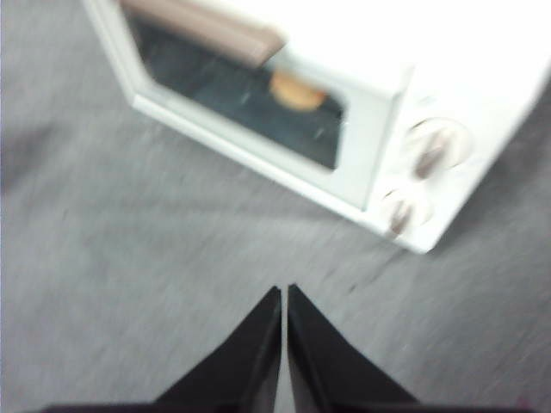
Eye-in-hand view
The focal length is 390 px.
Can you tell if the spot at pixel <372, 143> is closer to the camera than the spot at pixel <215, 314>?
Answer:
yes
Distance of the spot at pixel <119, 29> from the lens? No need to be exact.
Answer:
36cm
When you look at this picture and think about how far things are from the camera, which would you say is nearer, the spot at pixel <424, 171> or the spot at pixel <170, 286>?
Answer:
the spot at pixel <424, 171>
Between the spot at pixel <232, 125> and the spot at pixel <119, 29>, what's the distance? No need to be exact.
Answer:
13cm
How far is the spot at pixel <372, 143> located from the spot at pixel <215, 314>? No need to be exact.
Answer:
20cm
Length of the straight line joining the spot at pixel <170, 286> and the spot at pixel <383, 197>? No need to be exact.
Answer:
21cm
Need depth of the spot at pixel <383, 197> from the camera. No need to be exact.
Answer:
31cm
